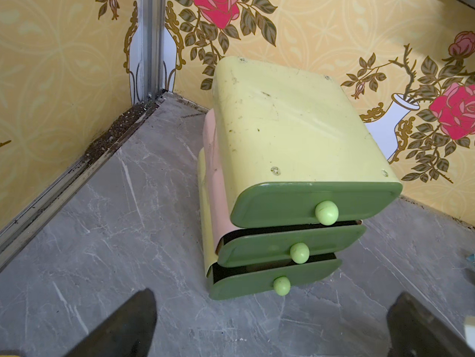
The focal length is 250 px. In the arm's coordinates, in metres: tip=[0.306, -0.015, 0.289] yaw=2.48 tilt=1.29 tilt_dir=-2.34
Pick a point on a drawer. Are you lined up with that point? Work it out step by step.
Drawer: pixel (232, 281)
Where the gripper would land if lowered straight down: below the image
Error right in the image ~ 0.030 m
Error up in the image ~ 0.097 m
Image right, in the arm's axes = (cos(yaw), sin(yaw)) = (cos(2.48), sin(2.48)) = (-0.789, 0.614)
Image up, in the arm's axes = (-sin(yaw), cos(yaw)) = (-0.614, -0.789)
Move = error right * image right + error up * image up = 0.030 * (-0.789, 0.614) + 0.097 * (-0.614, -0.789) = (-0.083, -0.058) m
New position = tip + move = (0.306, -0.015) + (-0.083, -0.058) = (0.223, -0.073) m
Length of the move = sqrt((-0.083)**2 + (-0.058)**2) = 0.101 m
Lined up (within 0.02 m)? 0.101 >= 0.02, so no
